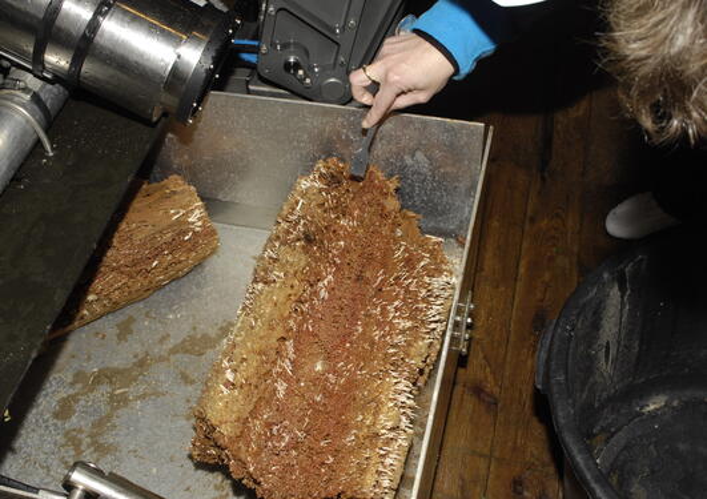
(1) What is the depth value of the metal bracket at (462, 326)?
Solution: 52.0 in
